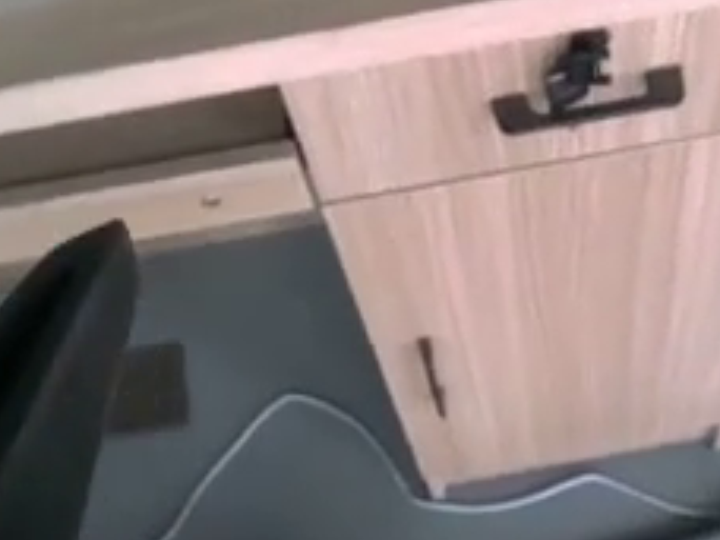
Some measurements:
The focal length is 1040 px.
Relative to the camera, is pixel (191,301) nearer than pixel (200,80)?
No.

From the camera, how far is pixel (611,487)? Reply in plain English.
Pixel (611,487) has a depth from the camera of 1111mm.

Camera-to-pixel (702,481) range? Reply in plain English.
From the lens, pixel (702,481) is about 1107mm away.

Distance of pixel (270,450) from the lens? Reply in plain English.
Relative to the camera, pixel (270,450) sits at a depth of 1127mm.

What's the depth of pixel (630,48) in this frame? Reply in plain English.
Relative to the camera, pixel (630,48) sits at a depth of 537mm.

